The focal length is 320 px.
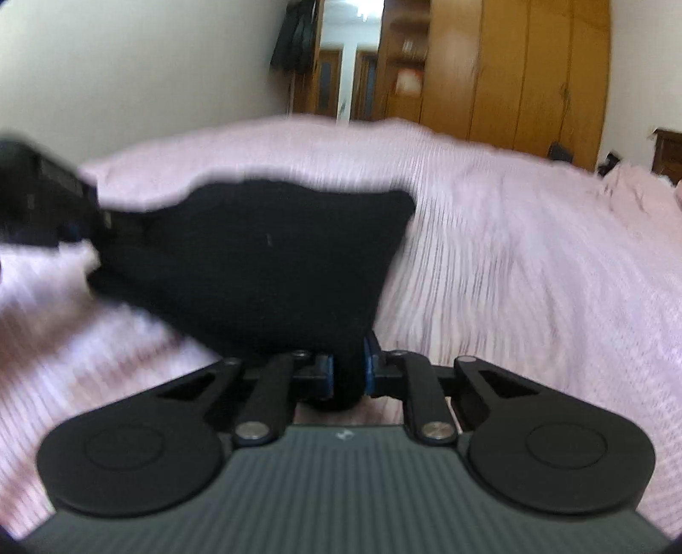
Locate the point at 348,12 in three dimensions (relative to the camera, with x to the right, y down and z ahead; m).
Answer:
(0.054, -3.945, 3.499)

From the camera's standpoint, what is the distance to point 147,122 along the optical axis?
1.93 metres

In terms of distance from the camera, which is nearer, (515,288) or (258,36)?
(515,288)

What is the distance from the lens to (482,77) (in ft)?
8.15

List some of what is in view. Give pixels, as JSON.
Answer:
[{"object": "black cloth", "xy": [256, 260]}]

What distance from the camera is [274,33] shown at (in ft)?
10.02

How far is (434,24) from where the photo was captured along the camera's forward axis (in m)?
2.37

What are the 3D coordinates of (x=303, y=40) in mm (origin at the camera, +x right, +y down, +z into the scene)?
(-468, -2690, 2850)

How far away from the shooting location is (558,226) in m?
0.44

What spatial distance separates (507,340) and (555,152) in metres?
3.34

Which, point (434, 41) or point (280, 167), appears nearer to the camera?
point (280, 167)

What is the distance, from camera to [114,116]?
1.59 metres

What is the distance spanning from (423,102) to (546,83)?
138.3 cm

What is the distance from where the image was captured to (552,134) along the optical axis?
2526 mm

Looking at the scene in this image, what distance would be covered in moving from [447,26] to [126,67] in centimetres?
293.4

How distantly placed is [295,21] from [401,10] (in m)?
1.29

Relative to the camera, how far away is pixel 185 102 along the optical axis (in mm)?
2239

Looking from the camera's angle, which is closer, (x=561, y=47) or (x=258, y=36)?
(x=561, y=47)
